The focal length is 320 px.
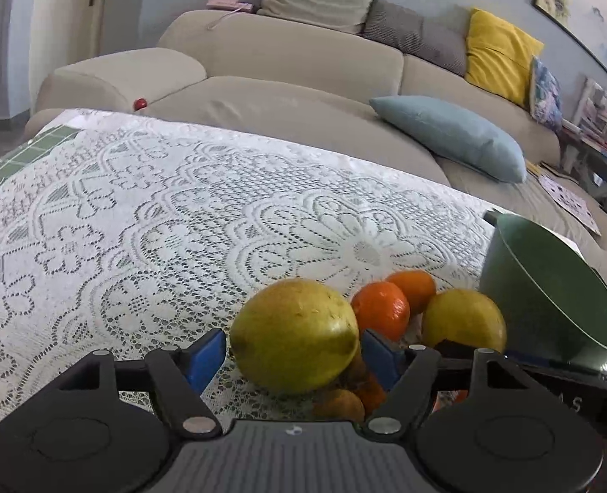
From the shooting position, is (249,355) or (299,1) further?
(299,1)

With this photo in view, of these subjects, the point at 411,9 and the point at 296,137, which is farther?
the point at 411,9

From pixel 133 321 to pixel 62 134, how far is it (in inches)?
16.66

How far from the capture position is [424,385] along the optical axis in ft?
0.25

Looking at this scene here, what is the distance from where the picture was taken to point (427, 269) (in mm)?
314

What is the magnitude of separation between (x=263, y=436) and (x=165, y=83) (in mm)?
928

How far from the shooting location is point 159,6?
1043mm

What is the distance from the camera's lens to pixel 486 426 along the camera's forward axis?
5.2 cm

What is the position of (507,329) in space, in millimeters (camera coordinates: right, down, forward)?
(173, 67, 219)

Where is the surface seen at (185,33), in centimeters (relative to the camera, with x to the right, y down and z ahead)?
(-45.5, -85.1, 97.9)

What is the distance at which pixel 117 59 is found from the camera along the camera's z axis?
0.66m

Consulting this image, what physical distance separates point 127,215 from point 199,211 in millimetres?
73

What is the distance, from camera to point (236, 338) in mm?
153

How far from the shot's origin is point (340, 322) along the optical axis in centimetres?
15.5

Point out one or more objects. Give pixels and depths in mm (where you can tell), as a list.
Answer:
- large yellow-green fruit [296,340]: 144 mm
- pale blue cushion [452,138]: 695 mm
- yellow cushion [498,53]: 1020 mm
- white lace tablecloth [121,228]
- beige sofa [291,99]: 741 mm

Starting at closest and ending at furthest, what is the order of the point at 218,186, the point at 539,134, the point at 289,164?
1. the point at 218,186
2. the point at 289,164
3. the point at 539,134

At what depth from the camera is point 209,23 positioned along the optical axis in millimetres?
978

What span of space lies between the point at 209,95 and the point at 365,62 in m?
0.71
